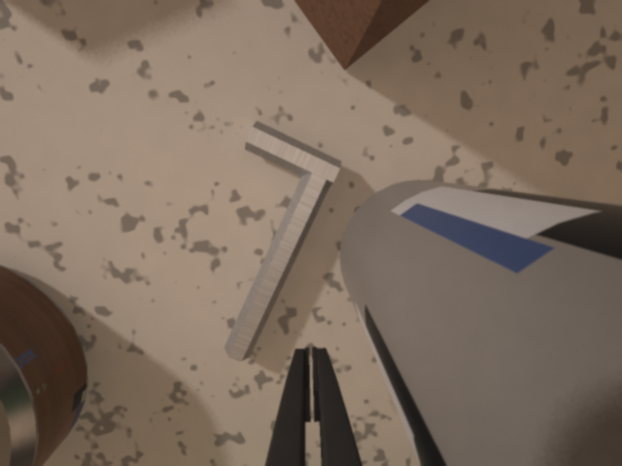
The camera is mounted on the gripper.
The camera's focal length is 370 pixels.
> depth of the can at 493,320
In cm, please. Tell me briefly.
3.8 centimeters from the camera.
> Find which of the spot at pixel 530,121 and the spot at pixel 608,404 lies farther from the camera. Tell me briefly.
The more distant is the spot at pixel 530,121.
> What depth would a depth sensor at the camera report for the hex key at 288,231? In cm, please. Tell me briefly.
About 12.1 centimeters.
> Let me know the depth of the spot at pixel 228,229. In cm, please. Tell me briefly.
It's 12.9 centimeters away.
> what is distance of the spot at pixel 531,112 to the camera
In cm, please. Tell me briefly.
12.6 centimeters or so.
